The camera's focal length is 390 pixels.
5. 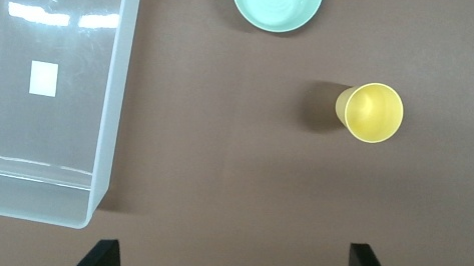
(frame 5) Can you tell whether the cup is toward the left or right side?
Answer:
right
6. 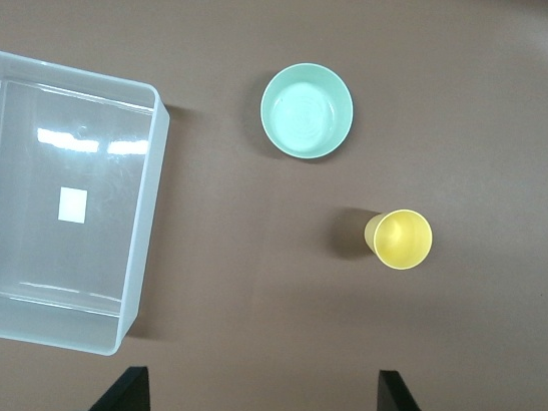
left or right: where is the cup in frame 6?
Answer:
right
